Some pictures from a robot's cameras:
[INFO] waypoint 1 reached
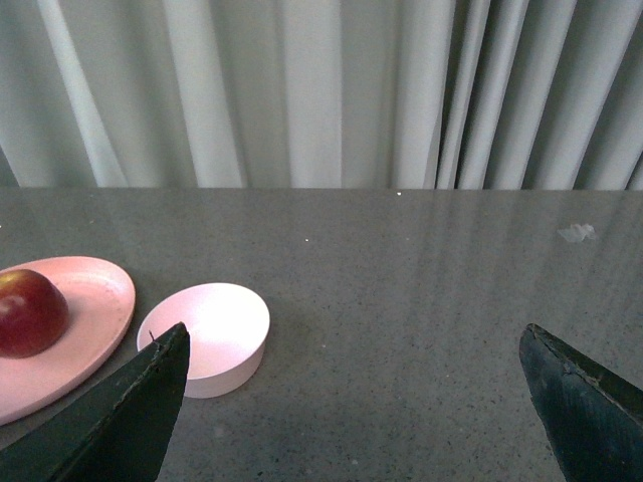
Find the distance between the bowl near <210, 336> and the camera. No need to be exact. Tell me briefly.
About 16 inches from the camera.

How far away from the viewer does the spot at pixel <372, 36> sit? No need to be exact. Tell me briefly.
It's about 23 inches away.

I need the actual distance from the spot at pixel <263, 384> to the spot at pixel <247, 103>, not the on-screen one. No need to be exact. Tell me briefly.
19 inches

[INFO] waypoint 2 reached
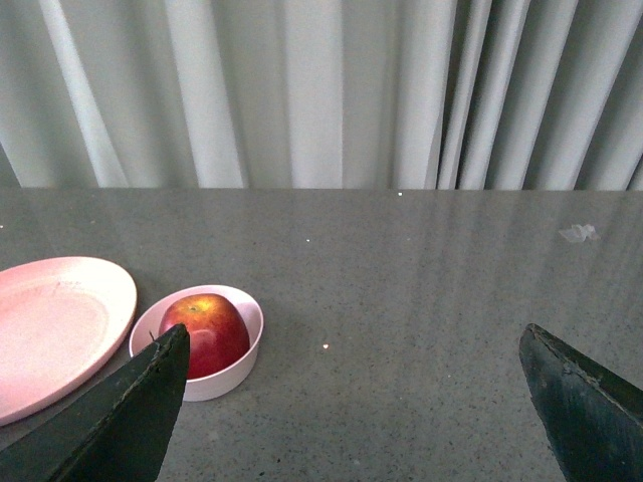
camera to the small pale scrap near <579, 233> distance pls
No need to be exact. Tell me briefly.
It's roughly 23 inches from the lens.

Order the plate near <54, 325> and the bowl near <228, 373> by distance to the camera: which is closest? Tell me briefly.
The bowl, by the look of it.

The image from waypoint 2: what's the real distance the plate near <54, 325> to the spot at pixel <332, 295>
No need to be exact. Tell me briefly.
Roughly 12 inches.

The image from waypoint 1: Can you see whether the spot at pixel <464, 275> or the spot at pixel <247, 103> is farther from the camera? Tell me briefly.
The spot at pixel <247, 103>, I'd say.

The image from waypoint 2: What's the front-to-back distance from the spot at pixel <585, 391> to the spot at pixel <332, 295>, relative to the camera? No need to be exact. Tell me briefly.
The gap is 16 inches.

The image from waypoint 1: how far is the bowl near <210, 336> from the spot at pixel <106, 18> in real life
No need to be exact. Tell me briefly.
Somewhere around 20 inches.

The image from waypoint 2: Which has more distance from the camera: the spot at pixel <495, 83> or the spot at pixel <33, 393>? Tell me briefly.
It would be the spot at pixel <495, 83>.

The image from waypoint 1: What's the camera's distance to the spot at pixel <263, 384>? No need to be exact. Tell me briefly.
It's about 15 inches away.

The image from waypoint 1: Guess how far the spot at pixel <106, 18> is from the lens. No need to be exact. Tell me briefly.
Approximately 23 inches.

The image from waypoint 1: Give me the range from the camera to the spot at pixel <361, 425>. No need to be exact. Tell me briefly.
Around 13 inches.

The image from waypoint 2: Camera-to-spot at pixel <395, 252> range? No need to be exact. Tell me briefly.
The spot at pixel <395, 252> sits about 22 inches away.

